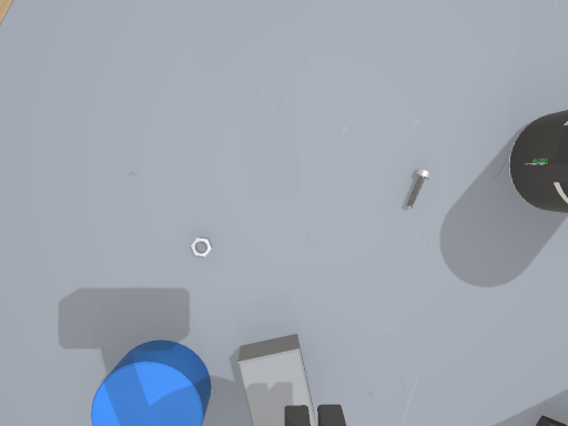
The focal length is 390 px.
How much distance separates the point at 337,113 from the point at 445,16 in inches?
3.02

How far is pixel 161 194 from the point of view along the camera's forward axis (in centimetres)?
21.3

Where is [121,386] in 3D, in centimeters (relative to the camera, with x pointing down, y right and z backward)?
(8.6, -8.0, -19.3)

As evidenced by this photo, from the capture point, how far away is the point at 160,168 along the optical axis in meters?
0.212

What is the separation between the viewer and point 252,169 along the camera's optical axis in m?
0.214

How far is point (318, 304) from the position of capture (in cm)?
22.1

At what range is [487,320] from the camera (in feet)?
0.739

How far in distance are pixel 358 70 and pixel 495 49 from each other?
0.245 ft

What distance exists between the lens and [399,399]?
228mm

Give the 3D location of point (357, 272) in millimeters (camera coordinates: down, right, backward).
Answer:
(33, 41, -220)

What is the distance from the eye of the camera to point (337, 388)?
226 millimetres

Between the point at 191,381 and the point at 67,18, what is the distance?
197mm

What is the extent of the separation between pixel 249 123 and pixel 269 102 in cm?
1.6

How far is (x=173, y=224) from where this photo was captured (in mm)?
215

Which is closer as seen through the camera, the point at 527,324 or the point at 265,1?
the point at 265,1
